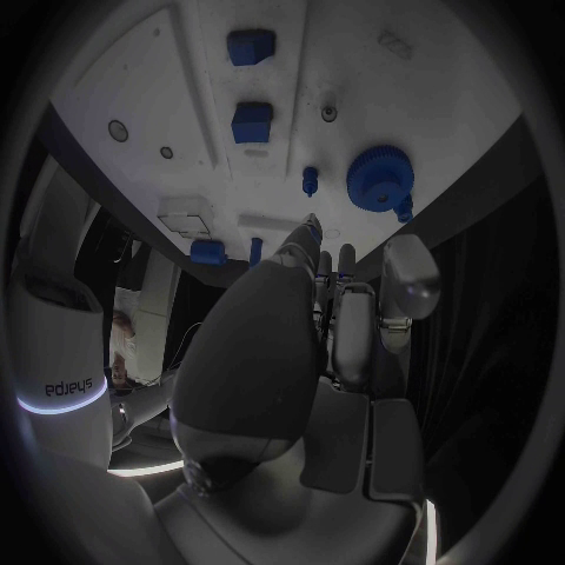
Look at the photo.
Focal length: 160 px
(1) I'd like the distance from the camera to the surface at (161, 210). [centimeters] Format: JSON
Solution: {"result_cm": 16.3}
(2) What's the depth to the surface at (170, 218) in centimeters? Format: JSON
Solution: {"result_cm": 17.1}
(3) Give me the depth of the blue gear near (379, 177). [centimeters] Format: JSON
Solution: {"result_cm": 10.2}
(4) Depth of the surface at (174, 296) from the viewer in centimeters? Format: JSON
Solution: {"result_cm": 144.6}
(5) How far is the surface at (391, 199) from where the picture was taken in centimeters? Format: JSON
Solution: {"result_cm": 11.2}
